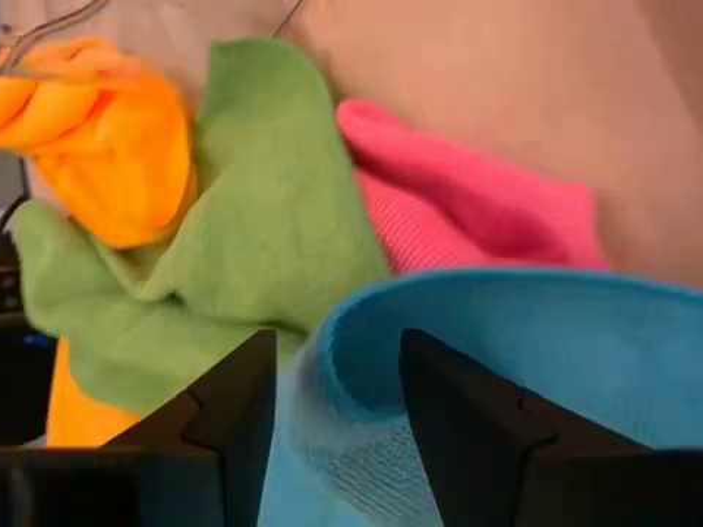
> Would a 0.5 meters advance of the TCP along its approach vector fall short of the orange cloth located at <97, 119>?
No
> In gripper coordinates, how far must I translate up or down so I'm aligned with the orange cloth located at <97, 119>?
Up by 3.7 centimeters
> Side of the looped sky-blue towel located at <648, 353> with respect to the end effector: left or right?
Right
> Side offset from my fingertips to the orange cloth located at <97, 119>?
Left by 14.1 centimeters
